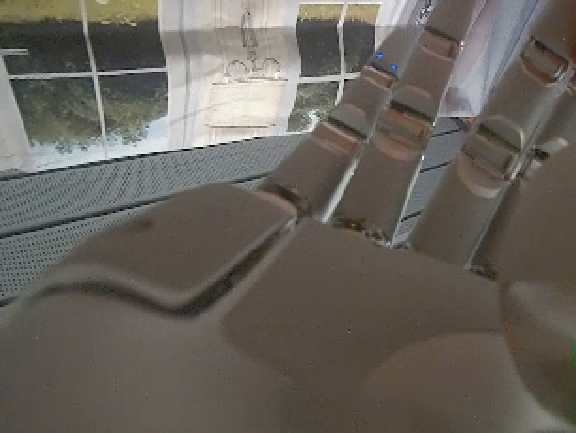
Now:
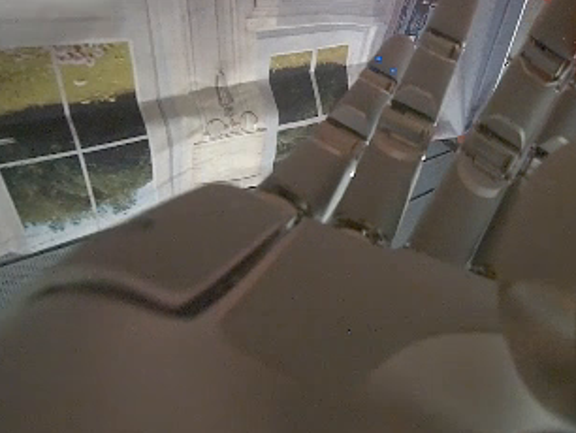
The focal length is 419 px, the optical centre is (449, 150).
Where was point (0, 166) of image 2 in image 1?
[11, 77]
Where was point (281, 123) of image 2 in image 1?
[302, 75]
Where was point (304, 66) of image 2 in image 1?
[332, 20]
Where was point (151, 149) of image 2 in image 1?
[168, 83]
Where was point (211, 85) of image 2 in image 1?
[236, 25]
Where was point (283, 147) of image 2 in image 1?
[301, 101]
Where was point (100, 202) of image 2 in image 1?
[111, 130]
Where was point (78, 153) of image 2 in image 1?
[93, 75]
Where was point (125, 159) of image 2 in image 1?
[140, 88]
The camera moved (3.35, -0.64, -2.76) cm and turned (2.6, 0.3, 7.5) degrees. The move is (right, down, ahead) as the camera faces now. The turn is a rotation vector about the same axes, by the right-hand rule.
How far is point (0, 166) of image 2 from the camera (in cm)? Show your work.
Same point in image 1: (11, 77)
Lens distortion: small, but non-square pixels can throw off triangulation
Estimated depth ≈ 48.6 cm
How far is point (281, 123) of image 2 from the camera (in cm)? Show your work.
Same point in image 1: (302, 75)
Lens distortion: small, but non-square pixels can throw off triangulation
Estimated depth ≈ 72.9 cm
